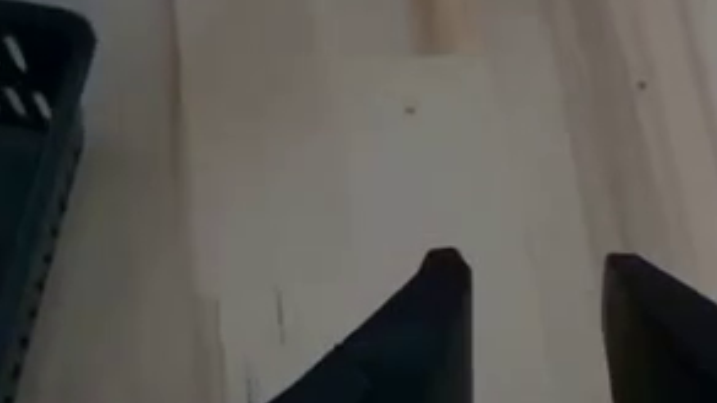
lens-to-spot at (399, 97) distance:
9.6 in
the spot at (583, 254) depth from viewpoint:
9.2 in
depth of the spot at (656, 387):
3.2 in
